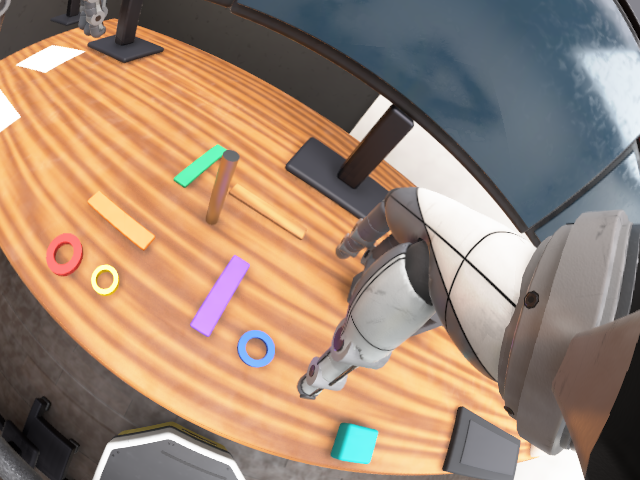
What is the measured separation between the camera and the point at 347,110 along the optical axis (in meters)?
1.793

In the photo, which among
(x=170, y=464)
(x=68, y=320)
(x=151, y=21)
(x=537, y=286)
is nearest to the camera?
(x=537, y=286)

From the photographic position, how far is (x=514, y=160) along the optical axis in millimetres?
398

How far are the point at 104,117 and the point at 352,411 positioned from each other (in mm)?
742

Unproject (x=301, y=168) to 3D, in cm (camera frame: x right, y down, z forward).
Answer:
(-4.1, -15.8, 53.6)

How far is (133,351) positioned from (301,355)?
9.27 inches

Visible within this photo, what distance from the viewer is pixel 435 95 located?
37.9 centimetres

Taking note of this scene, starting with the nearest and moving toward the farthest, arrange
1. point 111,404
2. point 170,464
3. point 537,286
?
point 537,286, point 170,464, point 111,404

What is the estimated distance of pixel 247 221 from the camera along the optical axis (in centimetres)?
41.8

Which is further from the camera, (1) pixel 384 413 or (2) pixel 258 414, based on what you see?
(1) pixel 384 413

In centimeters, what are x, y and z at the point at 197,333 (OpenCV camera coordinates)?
(-16.0, 12.2, 28.5)

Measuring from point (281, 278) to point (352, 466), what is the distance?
33.1 cm

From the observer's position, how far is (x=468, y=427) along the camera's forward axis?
38.2 cm

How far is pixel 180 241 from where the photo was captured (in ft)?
1.103

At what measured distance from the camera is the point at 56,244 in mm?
211

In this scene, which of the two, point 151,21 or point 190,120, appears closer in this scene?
point 190,120

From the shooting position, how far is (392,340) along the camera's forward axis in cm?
9.0

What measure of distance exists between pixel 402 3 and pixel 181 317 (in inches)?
23.74

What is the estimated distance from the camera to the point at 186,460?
0.457 meters

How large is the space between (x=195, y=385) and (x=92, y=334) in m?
0.150

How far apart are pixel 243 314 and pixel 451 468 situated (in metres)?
0.527

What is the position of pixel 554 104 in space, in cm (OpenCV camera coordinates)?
(45.9, -26.5, 28.1)

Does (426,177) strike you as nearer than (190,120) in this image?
No
